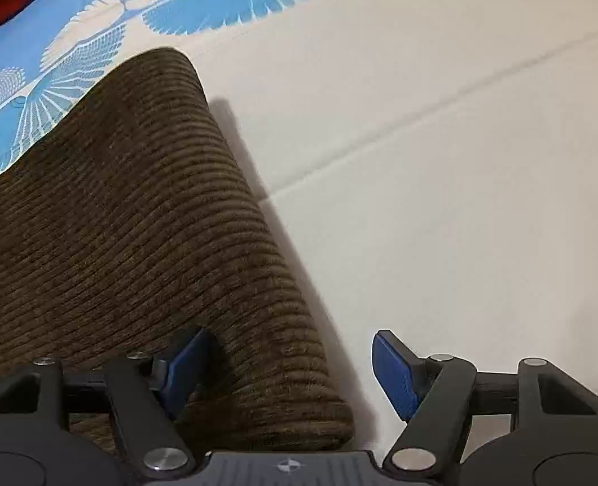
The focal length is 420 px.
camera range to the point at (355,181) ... 10.0 inches
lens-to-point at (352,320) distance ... 8.3 inches
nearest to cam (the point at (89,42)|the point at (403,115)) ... the point at (403,115)
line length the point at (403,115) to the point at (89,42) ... 16.7 inches
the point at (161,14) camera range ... 17.4 inches
